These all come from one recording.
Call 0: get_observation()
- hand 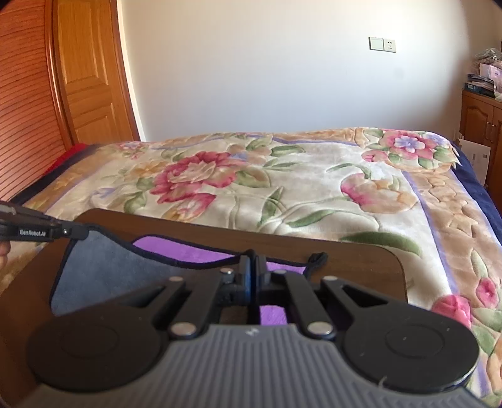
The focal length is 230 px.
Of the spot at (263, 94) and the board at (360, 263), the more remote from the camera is the spot at (263, 94).
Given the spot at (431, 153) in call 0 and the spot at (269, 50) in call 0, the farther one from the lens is the spot at (269, 50) in call 0.
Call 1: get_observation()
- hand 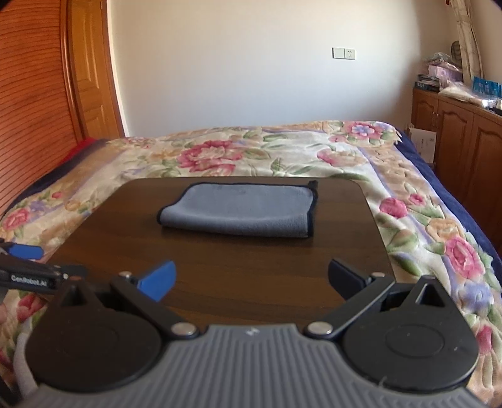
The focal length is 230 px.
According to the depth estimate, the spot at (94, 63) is 129.6 cm from the camera.
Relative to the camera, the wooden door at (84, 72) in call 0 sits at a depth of 112.5 cm.
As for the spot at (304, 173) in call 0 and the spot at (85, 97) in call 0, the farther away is the spot at (85, 97) in call 0.
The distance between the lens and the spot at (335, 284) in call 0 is 8.0 cm.
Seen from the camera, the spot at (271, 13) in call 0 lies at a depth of 106.3 cm.
